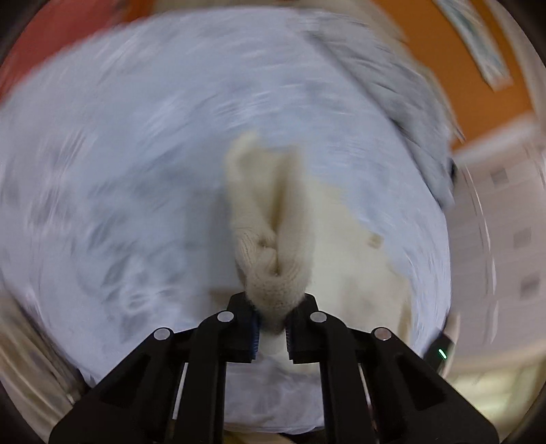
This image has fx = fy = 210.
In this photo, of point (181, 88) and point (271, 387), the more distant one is point (181, 88).
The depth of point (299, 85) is 44.4 centimetres.
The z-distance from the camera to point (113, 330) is 14.0 centimetres.
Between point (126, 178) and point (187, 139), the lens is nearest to point (126, 178).
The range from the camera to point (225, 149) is 27.0 centimetres.
